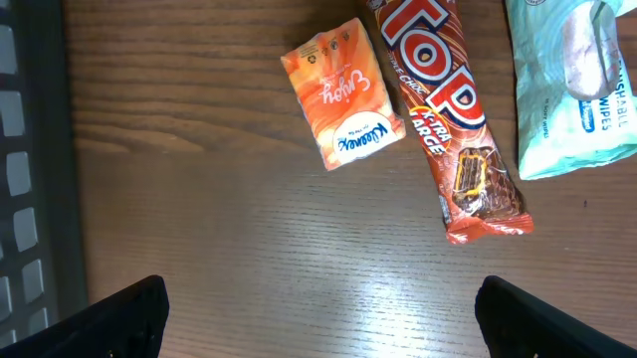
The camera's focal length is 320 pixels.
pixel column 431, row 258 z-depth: 23cm
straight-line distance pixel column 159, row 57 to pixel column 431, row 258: 24cm
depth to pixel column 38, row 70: 21cm
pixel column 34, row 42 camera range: 20cm
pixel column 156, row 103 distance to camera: 23cm
